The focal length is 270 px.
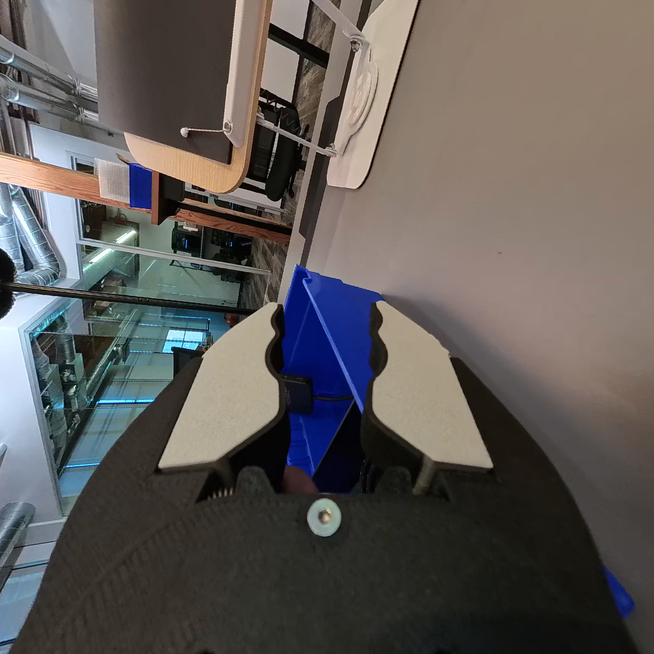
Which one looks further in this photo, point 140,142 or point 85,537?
point 140,142

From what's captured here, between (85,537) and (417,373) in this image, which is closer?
(85,537)

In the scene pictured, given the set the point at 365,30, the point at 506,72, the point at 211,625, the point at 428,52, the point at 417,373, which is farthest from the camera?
the point at 365,30

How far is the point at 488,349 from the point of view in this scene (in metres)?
0.19

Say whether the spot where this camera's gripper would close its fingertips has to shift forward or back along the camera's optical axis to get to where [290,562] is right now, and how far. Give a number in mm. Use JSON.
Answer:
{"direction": "back", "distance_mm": 99}

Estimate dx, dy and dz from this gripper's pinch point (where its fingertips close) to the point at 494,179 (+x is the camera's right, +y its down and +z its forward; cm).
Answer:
(12.0, -9.6, 5.5)

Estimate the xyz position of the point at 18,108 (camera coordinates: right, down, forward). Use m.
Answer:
(-3.081, -2.177, 2.737)

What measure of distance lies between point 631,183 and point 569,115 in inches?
2.34

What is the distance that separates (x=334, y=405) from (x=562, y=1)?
40.8cm

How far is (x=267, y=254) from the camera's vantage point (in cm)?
474.9

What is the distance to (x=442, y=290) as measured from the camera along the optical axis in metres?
0.23

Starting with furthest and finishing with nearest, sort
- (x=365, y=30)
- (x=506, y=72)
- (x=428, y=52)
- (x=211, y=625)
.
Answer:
(x=365, y=30), (x=428, y=52), (x=506, y=72), (x=211, y=625)

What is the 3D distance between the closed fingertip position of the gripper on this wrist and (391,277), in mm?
179

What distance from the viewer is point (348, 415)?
0.679 ft

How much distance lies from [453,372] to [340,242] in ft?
1.24

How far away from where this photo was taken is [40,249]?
288.6 centimetres

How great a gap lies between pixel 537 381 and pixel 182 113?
488 millimetres

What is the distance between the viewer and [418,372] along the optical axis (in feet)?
0.28

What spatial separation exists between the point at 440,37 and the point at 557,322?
0.971 ft

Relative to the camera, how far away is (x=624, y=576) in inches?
4.81

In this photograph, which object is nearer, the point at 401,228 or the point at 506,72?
the point at 506,72

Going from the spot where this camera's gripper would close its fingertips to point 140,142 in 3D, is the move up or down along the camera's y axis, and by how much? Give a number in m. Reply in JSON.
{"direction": "up", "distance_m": 0.267}

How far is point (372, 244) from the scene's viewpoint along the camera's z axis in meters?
0.34

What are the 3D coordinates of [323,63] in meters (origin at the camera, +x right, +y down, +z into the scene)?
(-0.024, -1.609, 1.678)

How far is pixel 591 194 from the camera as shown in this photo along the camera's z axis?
0.478 ft

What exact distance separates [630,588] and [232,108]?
1.555 feet

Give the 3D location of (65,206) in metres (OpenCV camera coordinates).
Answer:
(-2.997, -1.378, 3.150)
